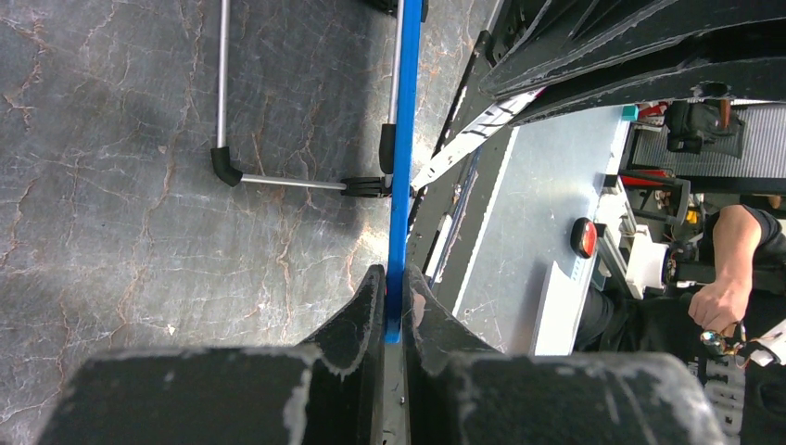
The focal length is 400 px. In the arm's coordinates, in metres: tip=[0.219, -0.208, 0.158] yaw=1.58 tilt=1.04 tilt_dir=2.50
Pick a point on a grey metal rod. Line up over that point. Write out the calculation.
Grey metal rod: pixel (249, 178)
Spot straight below the gripper: (224, 233)
Offset right in the picture: about 0.017 m
Offset up in the picture: about 0.035 m
Picture right, in the arm's axes = (cos(yaw), sin(yaw)) = (cos(1.58), sin(1.58)) = (-0.009, 1.000)
Picture up, in the arm's axes = (-sin(yaw), cos(yaw)) = (-1.000, -0.009)
Move = offset right * picture right + offset up * picture up = 0.017 * (-0.009, 1.000) + 0.035 * (-1.000, -0.009) = (-0.035, 0.017) m
Target = tip + move = (0.219, -0.208) + (-0.035, 0.017) = (0.184, -0.191) m
Length of the move = sqrt((-0.035)^2 + 0.017^2) = 0.039 m
Already lined up (within 0.02 m)? 0.039 >= 0.02, so no
